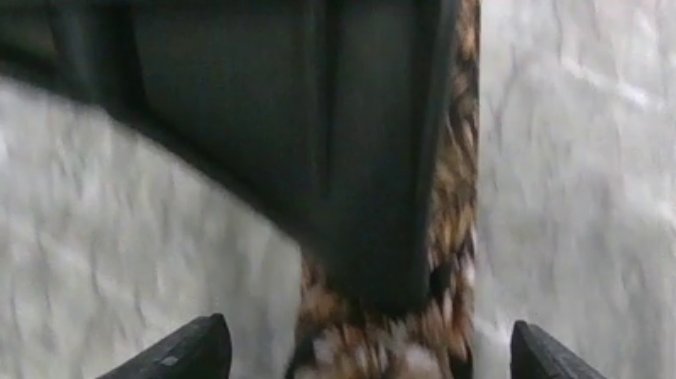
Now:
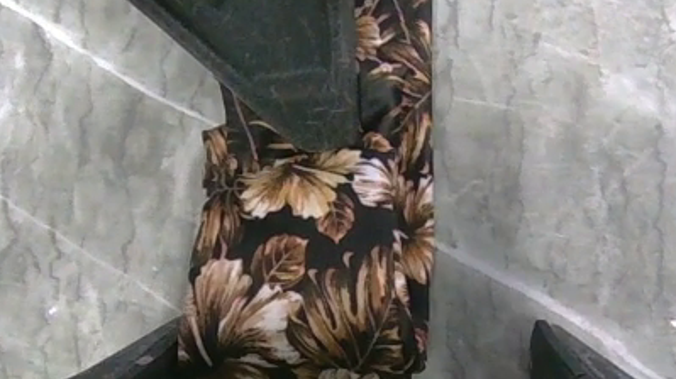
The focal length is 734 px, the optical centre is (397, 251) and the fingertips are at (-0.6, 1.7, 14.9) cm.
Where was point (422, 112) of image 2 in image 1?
[465, 203]
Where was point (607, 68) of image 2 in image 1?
[628, 176]
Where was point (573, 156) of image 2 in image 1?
[599, 252]
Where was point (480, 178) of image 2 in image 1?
[519, 267]
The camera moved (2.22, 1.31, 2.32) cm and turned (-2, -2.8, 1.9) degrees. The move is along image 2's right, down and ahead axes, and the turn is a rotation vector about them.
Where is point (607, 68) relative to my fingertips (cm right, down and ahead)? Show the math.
Same point in image 1: (628, 176)
Lens distortion: small
Without the rotation = (628, 176) rotated by (2, 2.8, -1.9) degrees = (666, 140)
Disparity in y = 140 - 68 = 72 px
Pixels from centre = 140 - 251 = -111 px
Depth = (focal length * move down - pixels from centre * move ahead) / disparity = (734 * 1.31 - (-111) * 2.32) / 72 = (961.54 - (-257.52)) / 72 = 1219.06 / 72 = 16.9 cm
Right of the camera = (x - centre x) * depth / focal length = (607 - 397) * 16.9 / 734 = 4.8 cm
Down from the camera = (y - centre y) * depth / focal length = (68 - 251) * 16.9 / 734 = -4.2 cm
From the fingertips = (right, down, depth) - fingertips = (4.8, -4.2, 16.9) - (-0.6, 1.7, 14.9) = (5.4, -5.9, 2.0) cm
Between the fingers? no
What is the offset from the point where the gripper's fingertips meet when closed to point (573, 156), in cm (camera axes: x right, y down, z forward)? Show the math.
Same point in image 1: (599, 252)
Lens distortion: small
Without the rotation = (599, 252) rotated by (2, 2.8, -1.9) degrees = (638, 219)
Disparity in x = 638 - 573 = 65 px
Pixels from centre = 638 - 397 = 241 px
Depth = (focal length * move right - pixels from centre * move ahead) / disparity = (734 * 2.22 - 241 * 2.32) / 65 = (1629.48 - 559.12) / 65 = 1070.36 / 65 = 16.5 cm
Right of the camera = (x - centre x) * depth / focal length = (573 - 397) * 16.5 / 734 = 4.0 cm
Down from the camera = (y - centre y) * depth / focal length = (156 - 251) * 16.5 / 734 = -2.1 cm
From the fingertips = (right, down, depth) - fingertips = (4.0, -2.1, 16.5) - (-0.6, 1.7, 14.9) = (4.6, -3.8, 1.6) cm
Between the fingers? no
